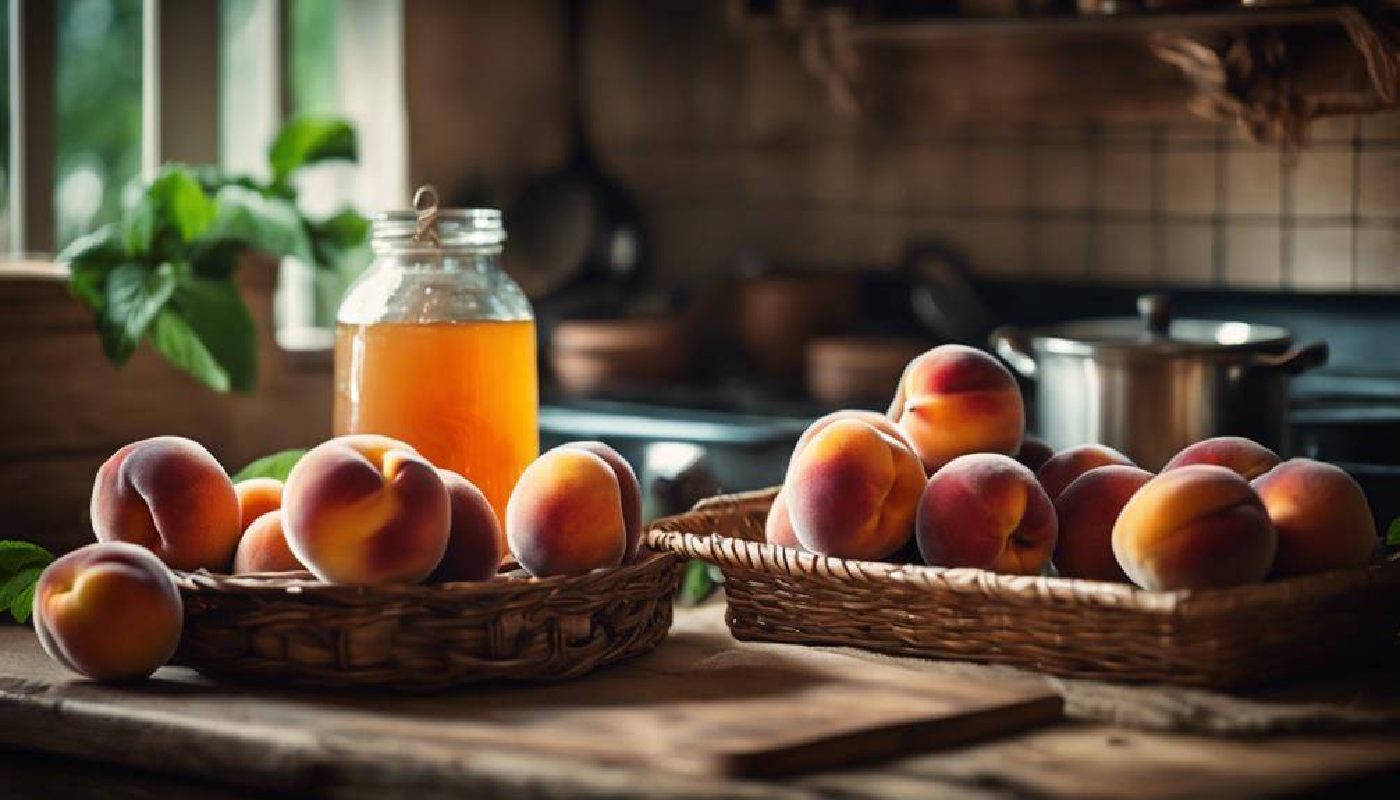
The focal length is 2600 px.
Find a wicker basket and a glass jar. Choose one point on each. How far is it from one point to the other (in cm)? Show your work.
Wicker basket: at (423, 625), depth ≈ 123.2 cm
Glass jar: at (441, 348), depth ≈ 140.6 cm
Offset in the image plane ≈ 13.5 cm
Depth offset = 140.6 - 123.2 = 17.4 cm
Distance = √(offset in the image plane² + depth offset²) = √(13.5² + 17.4²) = 22.0 cm
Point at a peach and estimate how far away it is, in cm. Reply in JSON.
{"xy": [1194, 530], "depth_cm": 120.3}
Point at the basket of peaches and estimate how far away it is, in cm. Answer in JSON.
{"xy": [359, 569], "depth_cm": 122.1}
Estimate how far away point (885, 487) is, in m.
1.282
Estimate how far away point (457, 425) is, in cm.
140.9
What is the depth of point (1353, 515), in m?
1.239
